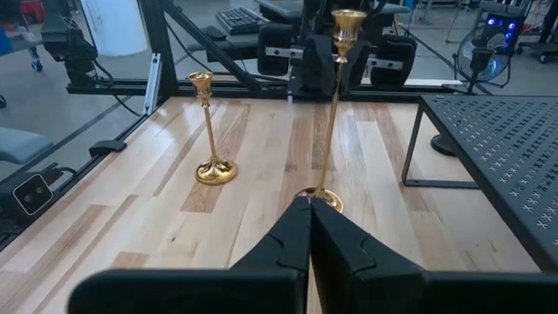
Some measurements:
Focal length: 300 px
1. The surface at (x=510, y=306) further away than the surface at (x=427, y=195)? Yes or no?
No.
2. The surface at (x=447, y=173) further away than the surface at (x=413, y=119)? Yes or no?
No.
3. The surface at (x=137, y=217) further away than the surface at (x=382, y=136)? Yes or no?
No.
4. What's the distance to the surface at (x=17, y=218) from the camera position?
0.369 m.
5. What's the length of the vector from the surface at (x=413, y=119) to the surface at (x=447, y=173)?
0.188 m.
